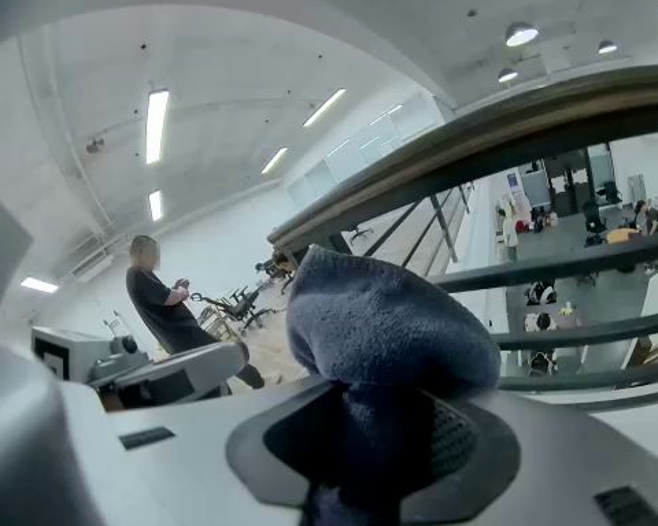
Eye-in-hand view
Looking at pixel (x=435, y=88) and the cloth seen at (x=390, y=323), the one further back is pixel (x=435, y=88).
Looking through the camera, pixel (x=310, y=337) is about 4 inches away.
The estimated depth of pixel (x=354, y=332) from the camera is 4 inches.
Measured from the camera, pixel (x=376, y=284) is 4 inches away.
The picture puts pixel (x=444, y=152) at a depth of 10 inches.
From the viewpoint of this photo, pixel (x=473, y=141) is 9 inches away.
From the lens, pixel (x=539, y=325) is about 82 inches away.
